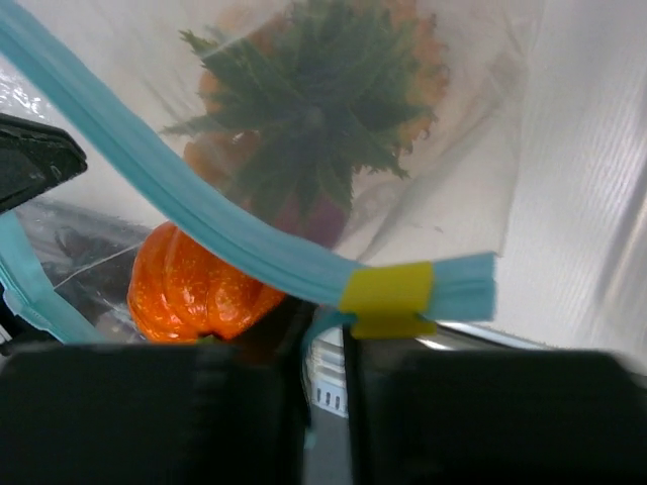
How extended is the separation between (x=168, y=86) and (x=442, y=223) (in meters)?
0.276

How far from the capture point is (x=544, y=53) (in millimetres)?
238

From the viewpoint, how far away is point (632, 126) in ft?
0.760

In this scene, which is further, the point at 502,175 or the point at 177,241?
the point at 502,175

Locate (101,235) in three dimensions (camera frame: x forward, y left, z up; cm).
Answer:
(49.1, 28.3, 1.1)

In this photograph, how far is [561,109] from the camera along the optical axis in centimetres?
24.4

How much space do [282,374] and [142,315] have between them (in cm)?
12.0

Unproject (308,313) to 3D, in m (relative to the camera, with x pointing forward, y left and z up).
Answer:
(0.111, 0.005, -0.019)

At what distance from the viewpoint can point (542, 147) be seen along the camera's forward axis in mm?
255

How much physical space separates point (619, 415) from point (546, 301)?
0.294 metres

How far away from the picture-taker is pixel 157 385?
33 millimetres

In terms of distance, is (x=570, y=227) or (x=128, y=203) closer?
(x=570, y=227)

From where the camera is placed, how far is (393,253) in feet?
1.063

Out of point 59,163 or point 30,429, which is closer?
point 30,429

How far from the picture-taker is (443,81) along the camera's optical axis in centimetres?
26.2

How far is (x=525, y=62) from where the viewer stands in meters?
0.243

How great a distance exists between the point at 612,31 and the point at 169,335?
11.07 inches

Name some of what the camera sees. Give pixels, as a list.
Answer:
- zipper (203, 216)
